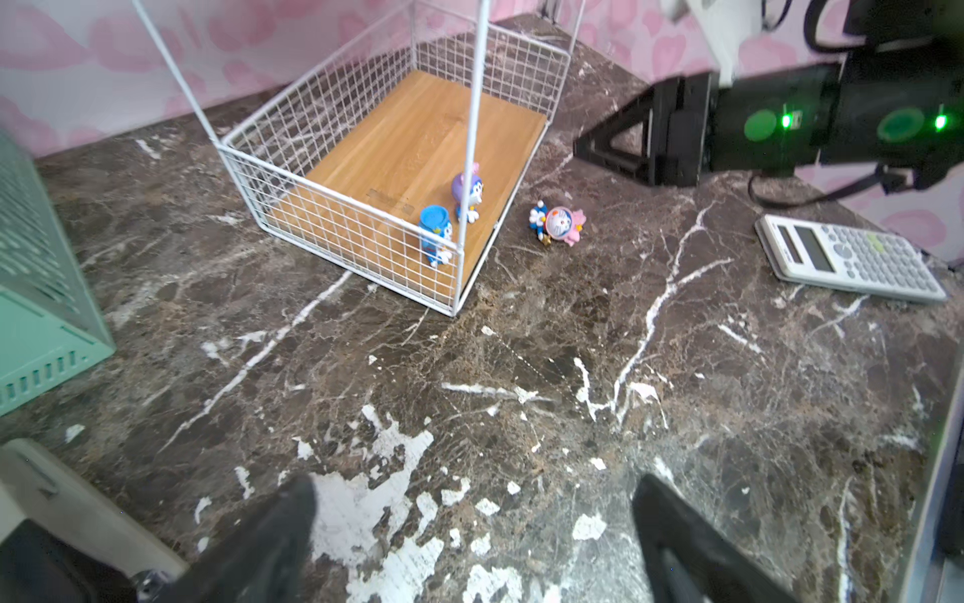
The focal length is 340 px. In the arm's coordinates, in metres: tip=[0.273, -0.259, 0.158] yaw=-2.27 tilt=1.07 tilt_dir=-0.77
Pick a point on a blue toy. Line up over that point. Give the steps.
Blue toy: at (433, 218)
Where the gripper would land: (441, 522)
Gap right in the image ≈ -0.019 m
Gap up in the image ≈ 0.188 m
Image right, in the arm's axes = (cos(yaw), sin(yaw)) = (cos(-2.27), sin(-2.27)) = (-0.644, -0.765)
Image up, in the arm's axes = (-sin(yaw), cos(yaw)) = (0.765, -0.644)
Move = gap right × image right + gap up × image up = -0.019 × (-0.644, -0.765) + 0.188 × (0.765, -0.644) = (0.156, -0.107) m
Goal = tip + move = (0.273, -0.259) + (0.156, -0.107) = (0.429, -0.366) m
Length of the move = √(0.156² + (-0.107)²) = 0.189 m
Lined up already (within 0.02 m)? 0.189 ≥ 0.02, so no
